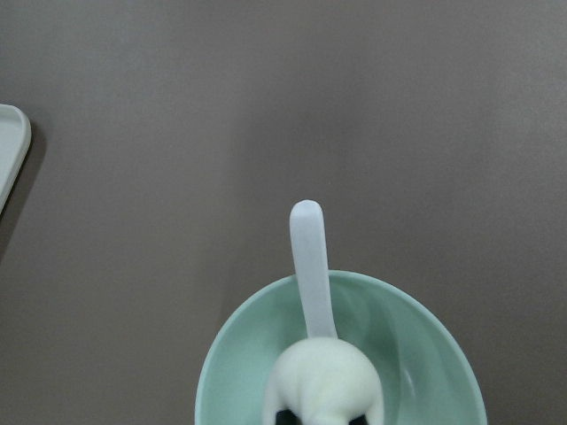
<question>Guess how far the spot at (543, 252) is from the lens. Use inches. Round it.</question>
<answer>9 inches</answer>
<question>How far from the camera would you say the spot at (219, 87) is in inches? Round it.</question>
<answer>13 inches</answer>
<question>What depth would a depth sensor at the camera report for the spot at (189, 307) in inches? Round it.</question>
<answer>11 inches</answer>
